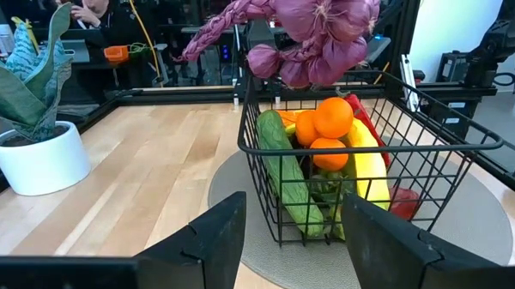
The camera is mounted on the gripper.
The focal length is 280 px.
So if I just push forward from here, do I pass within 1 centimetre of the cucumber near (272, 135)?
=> no
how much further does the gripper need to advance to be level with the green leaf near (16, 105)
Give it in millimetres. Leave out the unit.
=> 238
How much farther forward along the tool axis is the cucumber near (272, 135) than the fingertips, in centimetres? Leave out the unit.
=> 21
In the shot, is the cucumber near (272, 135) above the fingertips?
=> yes
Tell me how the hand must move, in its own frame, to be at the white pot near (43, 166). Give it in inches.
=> left: 12; down: 3; forward: 10
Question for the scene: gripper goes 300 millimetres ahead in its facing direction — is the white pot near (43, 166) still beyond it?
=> no
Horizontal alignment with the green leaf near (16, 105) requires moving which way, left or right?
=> left
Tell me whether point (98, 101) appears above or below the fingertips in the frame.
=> above
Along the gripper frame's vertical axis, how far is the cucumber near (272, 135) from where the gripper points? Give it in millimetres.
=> down: 30
